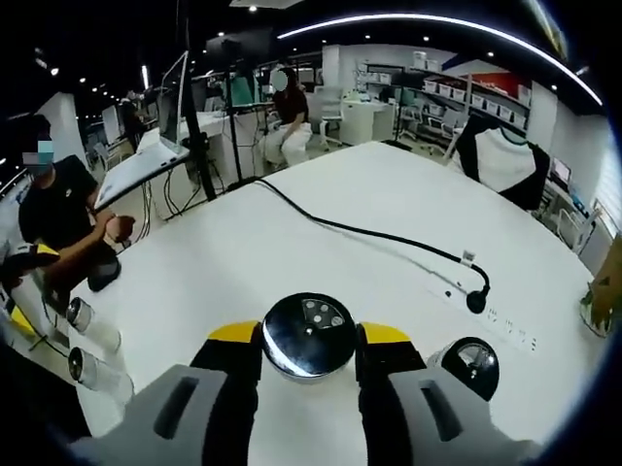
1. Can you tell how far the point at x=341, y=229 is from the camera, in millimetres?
Close to 351 millimetres.
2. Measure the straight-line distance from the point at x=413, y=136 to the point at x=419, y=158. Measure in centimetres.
I get 379.8 centimetres.
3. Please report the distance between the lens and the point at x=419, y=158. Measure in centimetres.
That's 67.0 centimetres.
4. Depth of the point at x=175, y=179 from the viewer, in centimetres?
It's about 150.1 centimetres away.
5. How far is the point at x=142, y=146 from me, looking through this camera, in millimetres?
Close to 1279 millimetres.
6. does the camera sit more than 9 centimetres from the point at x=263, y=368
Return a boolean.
true
